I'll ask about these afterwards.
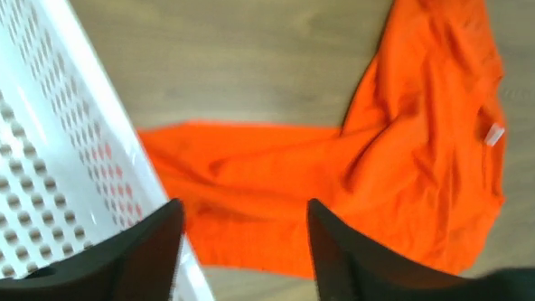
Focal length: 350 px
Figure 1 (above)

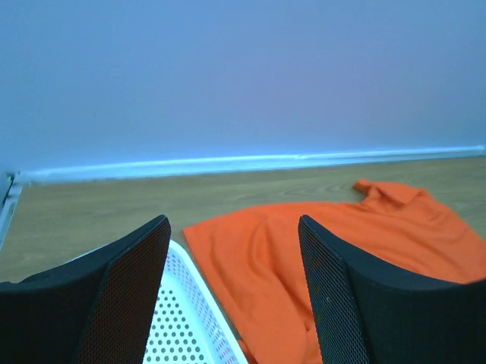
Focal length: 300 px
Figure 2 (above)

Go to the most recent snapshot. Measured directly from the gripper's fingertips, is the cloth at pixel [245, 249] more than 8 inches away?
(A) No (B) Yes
(B)
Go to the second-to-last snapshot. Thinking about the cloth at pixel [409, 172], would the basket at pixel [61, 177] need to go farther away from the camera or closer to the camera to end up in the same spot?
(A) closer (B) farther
(B)
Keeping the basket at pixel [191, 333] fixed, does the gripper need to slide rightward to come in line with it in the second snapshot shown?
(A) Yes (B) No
(B)
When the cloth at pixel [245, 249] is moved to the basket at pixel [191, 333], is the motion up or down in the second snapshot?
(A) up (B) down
(B)
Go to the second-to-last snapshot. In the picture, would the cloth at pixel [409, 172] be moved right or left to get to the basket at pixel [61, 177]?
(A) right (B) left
(B)
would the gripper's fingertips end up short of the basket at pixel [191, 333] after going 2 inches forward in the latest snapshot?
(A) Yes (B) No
(B)
